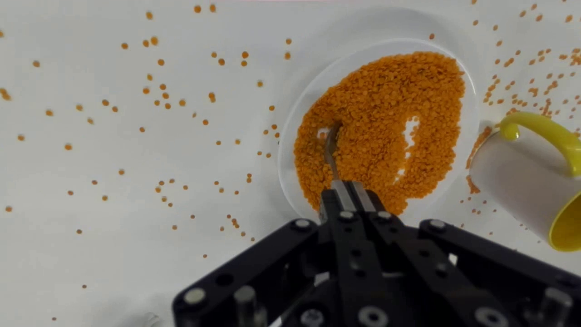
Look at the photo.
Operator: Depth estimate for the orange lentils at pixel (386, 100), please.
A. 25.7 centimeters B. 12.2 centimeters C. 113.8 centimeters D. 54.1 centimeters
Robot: A. 25.7 centimeters
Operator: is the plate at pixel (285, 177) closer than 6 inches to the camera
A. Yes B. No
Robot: B. No
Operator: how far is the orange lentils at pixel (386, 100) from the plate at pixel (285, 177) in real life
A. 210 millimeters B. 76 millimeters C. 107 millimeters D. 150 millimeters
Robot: C. 107 millimeters
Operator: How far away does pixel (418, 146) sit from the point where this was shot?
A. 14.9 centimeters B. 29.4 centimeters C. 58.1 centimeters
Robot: B. 29.4 centimeters
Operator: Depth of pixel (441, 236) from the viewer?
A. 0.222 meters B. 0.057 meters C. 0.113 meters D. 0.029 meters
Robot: C. 0.113 meters
